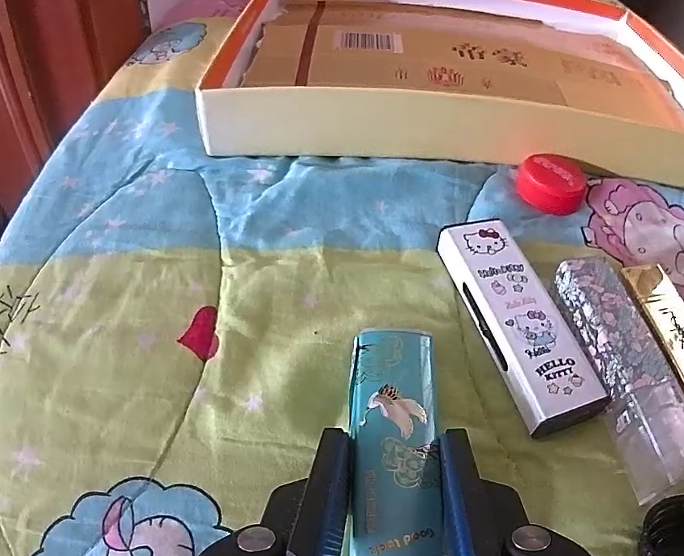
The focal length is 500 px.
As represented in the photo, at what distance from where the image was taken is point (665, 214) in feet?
0.639

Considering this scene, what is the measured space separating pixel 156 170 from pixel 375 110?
0.326 ft

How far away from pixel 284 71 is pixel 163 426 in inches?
7.99

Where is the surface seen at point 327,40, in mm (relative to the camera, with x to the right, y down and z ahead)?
(-12, -146, 282)

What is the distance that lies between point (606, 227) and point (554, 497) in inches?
4.86

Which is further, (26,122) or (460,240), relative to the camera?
(26,122)

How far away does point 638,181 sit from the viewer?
211mm

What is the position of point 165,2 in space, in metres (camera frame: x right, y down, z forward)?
(-0.162, -0.246, 0.374)

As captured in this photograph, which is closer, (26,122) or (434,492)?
(434,492)

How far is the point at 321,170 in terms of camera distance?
0.201 metres

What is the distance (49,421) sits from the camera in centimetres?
12.9

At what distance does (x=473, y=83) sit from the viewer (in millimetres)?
259

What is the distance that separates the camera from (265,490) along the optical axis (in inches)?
4.69

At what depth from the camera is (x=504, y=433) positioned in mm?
130

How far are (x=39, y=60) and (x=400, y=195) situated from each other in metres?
0.276

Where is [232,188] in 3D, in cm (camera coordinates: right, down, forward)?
(-4.5, -3.7, 19.9)

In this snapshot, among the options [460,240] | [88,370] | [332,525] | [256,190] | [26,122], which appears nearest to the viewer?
[332,525]

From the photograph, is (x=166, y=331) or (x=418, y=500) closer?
(x=418, y=500)

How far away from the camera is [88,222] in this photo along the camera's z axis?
18.7 centimetres

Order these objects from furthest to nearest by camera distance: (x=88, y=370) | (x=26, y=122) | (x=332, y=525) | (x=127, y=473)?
(x=26, y=122) > (x=88, y=370) > (x=127, y=473) > (x=332, y=525)

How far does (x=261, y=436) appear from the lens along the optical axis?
0.423ft

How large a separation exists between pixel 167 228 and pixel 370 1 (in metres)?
0.281

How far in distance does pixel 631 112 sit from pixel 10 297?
0.338 m
